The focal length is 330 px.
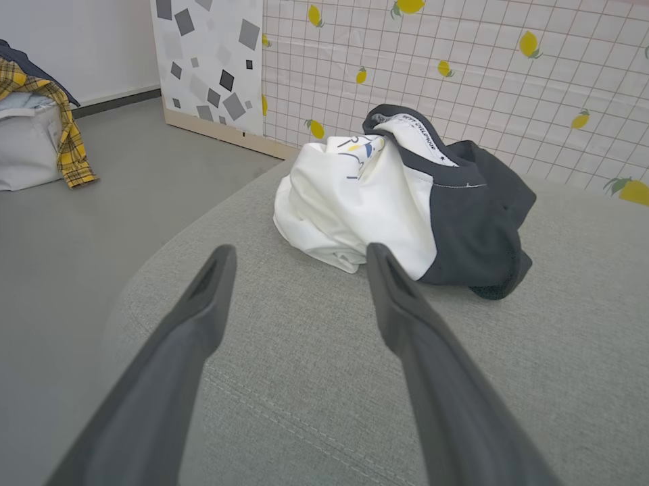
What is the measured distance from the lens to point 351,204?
26.5cm

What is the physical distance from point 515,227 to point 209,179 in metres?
1.026

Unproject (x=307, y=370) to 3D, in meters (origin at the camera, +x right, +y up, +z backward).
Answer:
(-0.012, -0.091, -0.239)

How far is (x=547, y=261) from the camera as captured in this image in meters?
0.330

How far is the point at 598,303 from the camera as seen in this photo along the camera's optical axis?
294 mm

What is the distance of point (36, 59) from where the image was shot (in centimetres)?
114.9

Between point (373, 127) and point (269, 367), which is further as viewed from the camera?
point (373, 127)

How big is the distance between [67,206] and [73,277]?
1.106 feet

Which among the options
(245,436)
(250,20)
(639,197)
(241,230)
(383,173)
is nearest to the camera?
(245,436)

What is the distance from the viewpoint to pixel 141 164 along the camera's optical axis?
114.6 centimetres

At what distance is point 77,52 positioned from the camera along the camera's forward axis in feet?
4.192

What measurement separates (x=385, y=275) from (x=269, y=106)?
3.923 ft

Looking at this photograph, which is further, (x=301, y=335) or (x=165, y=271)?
(x=165, y=271)

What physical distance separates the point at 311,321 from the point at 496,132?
905 millimetres

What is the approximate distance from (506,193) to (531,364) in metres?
0.134

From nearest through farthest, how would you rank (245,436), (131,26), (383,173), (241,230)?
(245,436), (383,173), (241,230), (131,26)

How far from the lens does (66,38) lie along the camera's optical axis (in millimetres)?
1213

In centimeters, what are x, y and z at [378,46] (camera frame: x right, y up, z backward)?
(15.6, 56.0, -92.7)

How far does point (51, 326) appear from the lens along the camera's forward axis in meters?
0.610

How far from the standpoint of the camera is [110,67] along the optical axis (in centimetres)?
143.1

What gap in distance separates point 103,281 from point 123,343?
559 mm

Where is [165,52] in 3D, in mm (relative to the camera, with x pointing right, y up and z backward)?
(-624, 758, -1205)

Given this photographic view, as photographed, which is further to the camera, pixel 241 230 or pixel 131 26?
pixel 131 26
